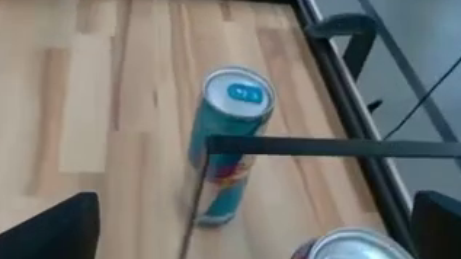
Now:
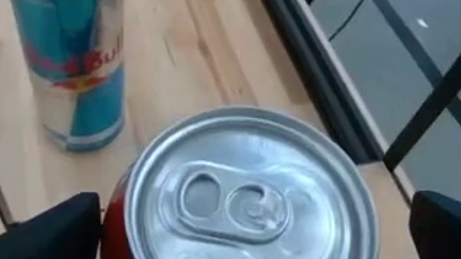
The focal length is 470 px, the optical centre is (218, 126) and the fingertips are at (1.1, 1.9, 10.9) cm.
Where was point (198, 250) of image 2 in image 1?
out of view
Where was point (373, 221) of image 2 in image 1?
out of view
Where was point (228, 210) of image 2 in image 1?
out of view
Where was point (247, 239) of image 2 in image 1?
out of view
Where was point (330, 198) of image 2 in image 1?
out of view
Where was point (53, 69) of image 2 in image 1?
[211, 170]
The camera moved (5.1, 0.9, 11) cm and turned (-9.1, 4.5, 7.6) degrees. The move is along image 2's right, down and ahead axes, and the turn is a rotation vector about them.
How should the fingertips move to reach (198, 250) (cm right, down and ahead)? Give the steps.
Same point in image 1: out of view, so can't triangulate
Depth by eye ≈ 9.6 cm
Right of the camera = (x − centre x) × depth / focal length = (198 − 218) × 9.6 / 470 = -0.4 cm
Down from the camera = (y − centre y) × depth / focal length = (250 − 126) × 9.6 / 470 = 2.5 cm
From the fingertips = (right, down, depth) − fingertips = (-0.4, 2.5, 9.6) − (1.1, 1.9, 10.9) = (-1.5, 0.6, -1.3) cm
Between the fingers? yes
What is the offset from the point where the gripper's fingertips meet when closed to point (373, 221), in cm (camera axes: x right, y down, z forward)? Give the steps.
Same point in image 1: out of view, so can't triangulate
Depth by eye ≈ 10.4 cm
Right of the camera = (x − centre x) × depth / focal length = (373 − 218) × 10.4 / 470 = 3.4 cm
Down from the camera = (y − centre y) × depth / focal length = (221 − 126) × 10.4 / 470 = 2.1 cm
From the fingertips = (right, down, depth) − fingertips = (3.4, 2.1, 10.4) − (1.1, 1.9, 10.9) = (2.3, 0.2, -0.5) cm
Between the fingers? maybe
